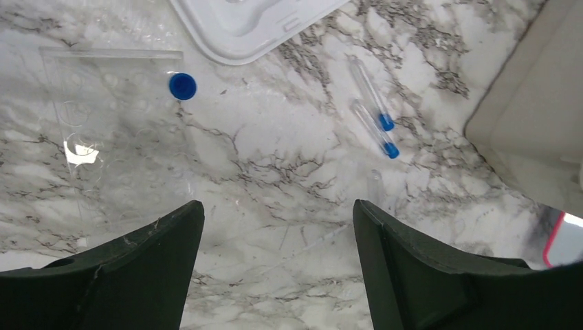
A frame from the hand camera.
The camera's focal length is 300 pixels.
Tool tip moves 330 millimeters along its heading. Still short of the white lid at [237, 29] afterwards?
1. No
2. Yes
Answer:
1
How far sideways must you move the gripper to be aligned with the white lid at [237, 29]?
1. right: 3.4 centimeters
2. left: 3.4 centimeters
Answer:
2
